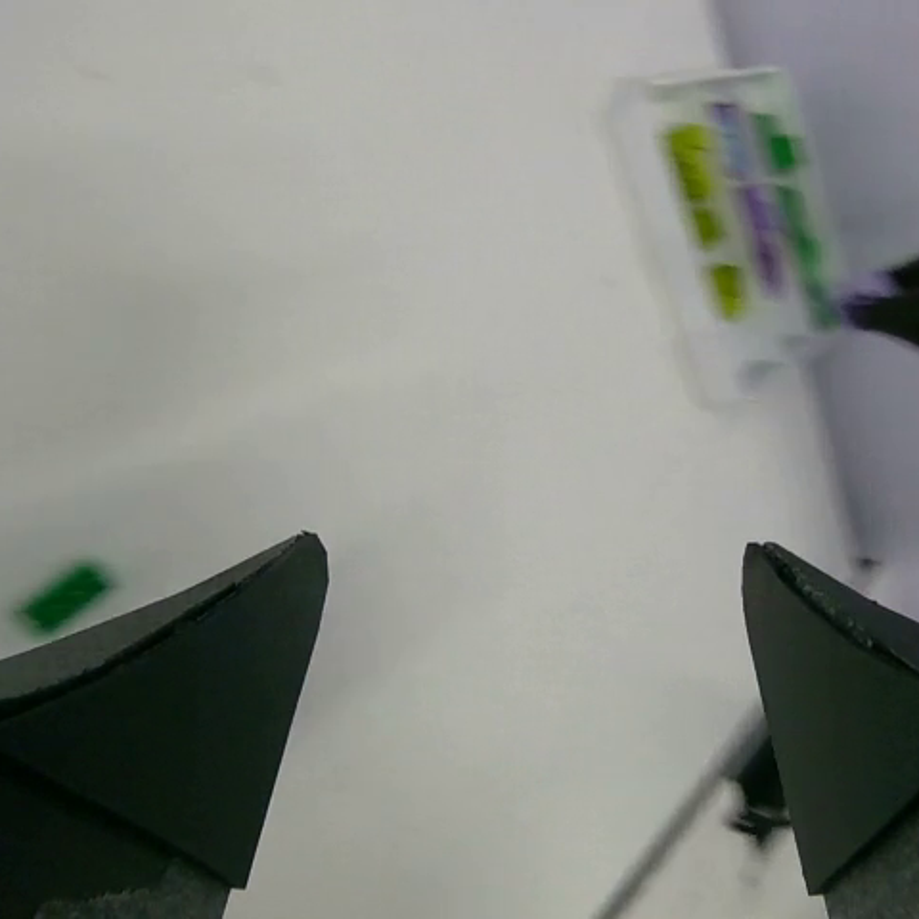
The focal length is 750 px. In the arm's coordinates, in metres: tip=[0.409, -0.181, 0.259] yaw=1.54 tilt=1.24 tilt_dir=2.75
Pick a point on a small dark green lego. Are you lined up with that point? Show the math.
Small dark green lego: at (81, 584)
Spot straight below the gripper: (137, 583)
Offset right in the image: about -0.022 m
Offset up in the image: about -0.002 m
Image right, in the arm's axes = (cos(yaw), sin(yaw)) = (cos(1.54), sin(1.54)) = (0.031, 1.000)
Image up, in the arm's axes = (-sin(yaw), cos(yaw)) = (-1.000, 0.031)
Move = offset right * image right + offset up * image up = -0.022 * (0.031, 1.000) + (-0.002) * (-1.000, 0.031) = (0.001, -0.022) m
Target = tip + move = (0.409, -0.181) + (0.001, -0.022) = (0.410, -0.203) m
Length of the move = sqrt(0.001^2 + (-0.022)^2) = 0.022 m
Lined up (within 0.02 m)? 0.022 >= 0.02, so no
